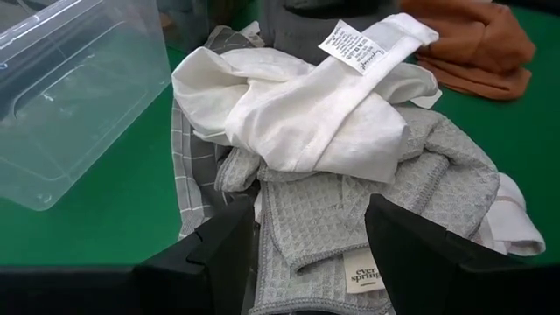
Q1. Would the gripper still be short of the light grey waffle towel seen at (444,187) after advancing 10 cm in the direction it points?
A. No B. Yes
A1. A

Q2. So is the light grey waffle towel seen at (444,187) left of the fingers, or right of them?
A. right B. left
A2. A

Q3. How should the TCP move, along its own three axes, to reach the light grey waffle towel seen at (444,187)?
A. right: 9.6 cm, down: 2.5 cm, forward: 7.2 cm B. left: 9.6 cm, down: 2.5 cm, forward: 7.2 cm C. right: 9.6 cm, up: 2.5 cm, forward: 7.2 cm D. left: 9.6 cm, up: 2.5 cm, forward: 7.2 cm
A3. A

